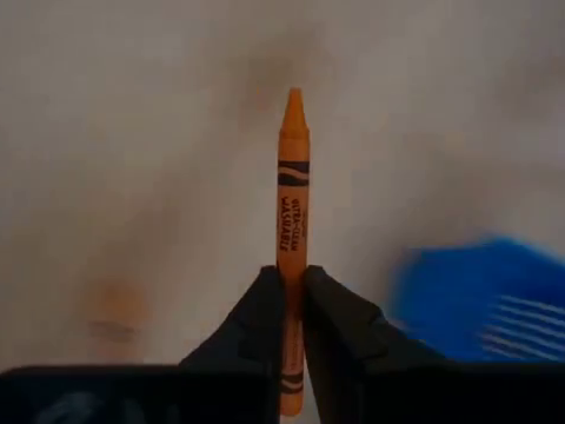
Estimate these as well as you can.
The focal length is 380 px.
<question>So how far away from us is the pale wooden worktop seen at (57, 177) in this picture?</question>
<answer>141 millimetres from the camera.</answer>
<question>Depth-wise, point (450, 280) or the blue basket seen at (510, 300): which comes first?</question>
<answer>Point (450, 280) is nearer.</answer>
<question>what is distance of point (131, 65) to the camera</question>
<answer>About 151 millimetres.</answer>
<question>Which one is more in the foreground, point (516, 253) or point (258, 20)?</question>
<answer>Point (258, 20) is closer.</answer>
